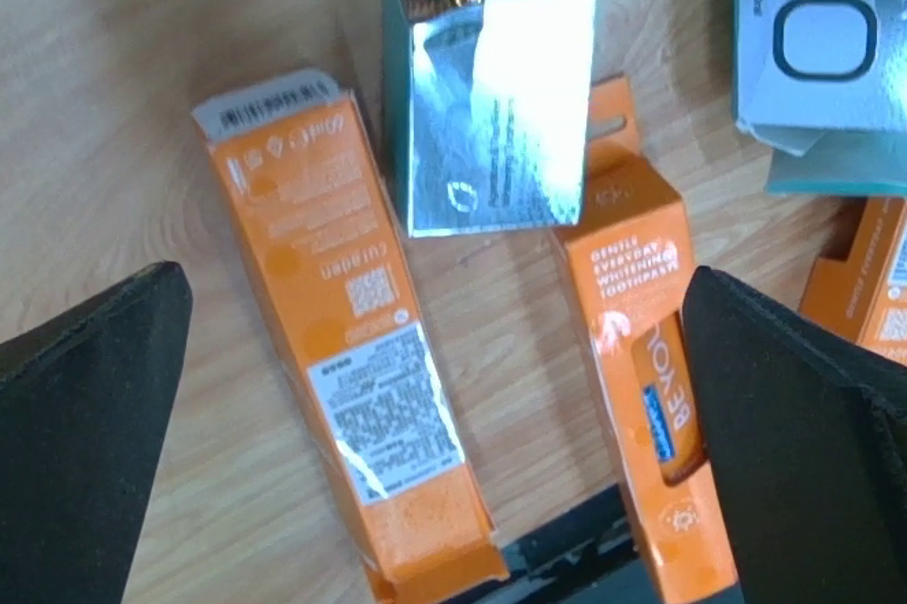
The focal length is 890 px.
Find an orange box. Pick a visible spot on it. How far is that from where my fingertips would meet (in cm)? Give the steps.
Where the fingertips would meet: pixel (435, 293), depth ≈ 14.9 cm
Orange box: pixel (284, 132), depth ≈ 21.5 cm
Forward = object depth - fingertip depth = 21.5 - 14.9 = 6.6 cm
Right of the fingertips ≈ -3.7 cm
Down from the fingertips ≈ -3.0 cm
Straight-line distance = √(forward² + right² + down²) = √(6.6² + (-3.7)² + (-3.0)²) = 8.1 cm
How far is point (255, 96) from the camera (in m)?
0.228
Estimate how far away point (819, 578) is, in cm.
9.8
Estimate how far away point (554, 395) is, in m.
0.308
